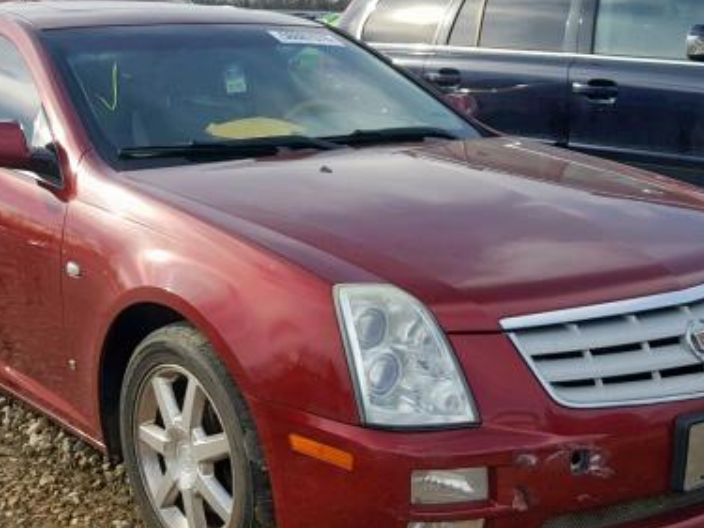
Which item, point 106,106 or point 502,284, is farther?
point 106,106

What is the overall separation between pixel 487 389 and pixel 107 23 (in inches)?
88.0

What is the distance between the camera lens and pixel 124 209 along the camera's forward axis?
10.9 ft

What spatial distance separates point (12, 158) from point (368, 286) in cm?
139

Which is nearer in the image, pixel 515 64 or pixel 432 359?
pixel 432 359

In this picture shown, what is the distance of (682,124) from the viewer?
17.9ft

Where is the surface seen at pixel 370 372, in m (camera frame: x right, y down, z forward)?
(0.04, 0.25, 2.67)

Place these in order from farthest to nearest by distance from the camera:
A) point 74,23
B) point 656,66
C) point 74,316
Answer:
point 656,66, point 74,23, point 74,316

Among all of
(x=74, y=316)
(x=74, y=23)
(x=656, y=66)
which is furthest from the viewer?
(x=656, y=66)

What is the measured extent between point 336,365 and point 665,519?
92cm

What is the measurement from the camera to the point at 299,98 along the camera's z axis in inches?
162

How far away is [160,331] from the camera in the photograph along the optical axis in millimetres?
3124

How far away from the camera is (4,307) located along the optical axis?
3.84 m

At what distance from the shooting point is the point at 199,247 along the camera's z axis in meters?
3.03

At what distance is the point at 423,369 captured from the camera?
266 cm

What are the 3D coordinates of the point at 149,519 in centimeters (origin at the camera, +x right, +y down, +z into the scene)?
(-58, 73, 331)

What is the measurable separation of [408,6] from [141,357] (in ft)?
13.6

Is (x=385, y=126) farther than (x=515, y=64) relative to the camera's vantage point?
No

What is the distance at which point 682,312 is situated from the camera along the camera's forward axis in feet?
9.49

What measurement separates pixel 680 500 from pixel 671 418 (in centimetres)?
28

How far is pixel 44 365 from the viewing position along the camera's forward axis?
370cm

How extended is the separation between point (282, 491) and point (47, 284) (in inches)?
46.7

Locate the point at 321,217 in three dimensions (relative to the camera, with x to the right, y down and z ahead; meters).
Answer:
(-0.08, -0.12, 3.09)
